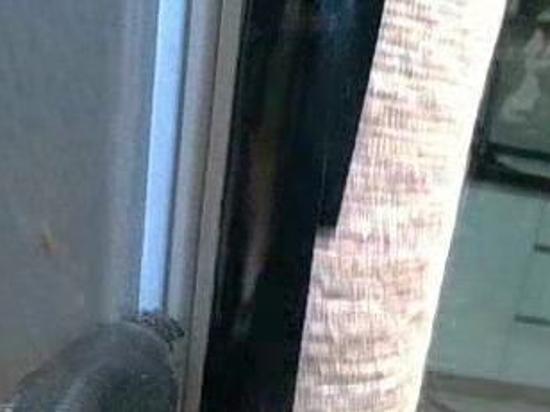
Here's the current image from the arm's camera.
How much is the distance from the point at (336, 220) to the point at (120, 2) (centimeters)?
3.6 centimeters
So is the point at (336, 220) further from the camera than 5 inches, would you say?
no
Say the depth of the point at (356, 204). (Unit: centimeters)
9.0 centimeters
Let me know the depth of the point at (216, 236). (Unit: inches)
3.7 inches
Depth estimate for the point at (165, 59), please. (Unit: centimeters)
9.2 centimeters
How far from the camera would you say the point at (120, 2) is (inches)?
3.6 inches
